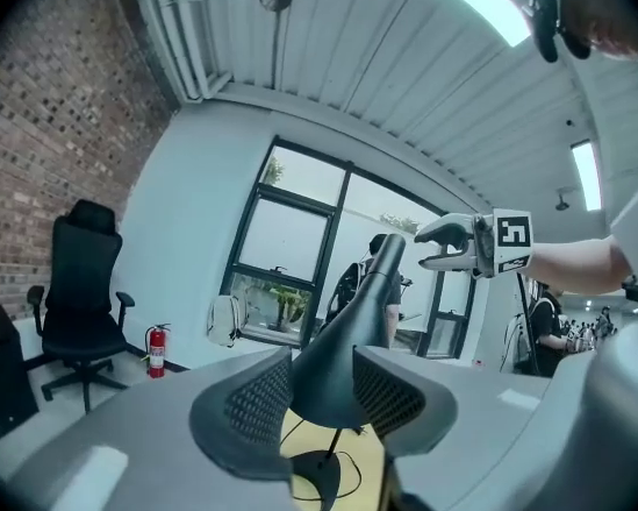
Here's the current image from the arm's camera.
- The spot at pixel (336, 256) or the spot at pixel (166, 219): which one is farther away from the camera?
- I'd go with the spot at pixel (336, 256).
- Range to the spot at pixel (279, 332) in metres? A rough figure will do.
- Around 1.7 m.
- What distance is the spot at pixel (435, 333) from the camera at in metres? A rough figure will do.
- Close to 2.2 m.
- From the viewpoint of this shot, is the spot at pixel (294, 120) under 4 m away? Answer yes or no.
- yes
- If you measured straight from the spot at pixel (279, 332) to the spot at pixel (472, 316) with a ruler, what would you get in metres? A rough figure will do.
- My estimate is 3.0 m.
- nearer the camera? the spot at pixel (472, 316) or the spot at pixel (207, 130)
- That would be the spot at pixel (207, 130).
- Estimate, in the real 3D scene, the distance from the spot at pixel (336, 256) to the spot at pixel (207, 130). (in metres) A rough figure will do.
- About 1.9 m apart.
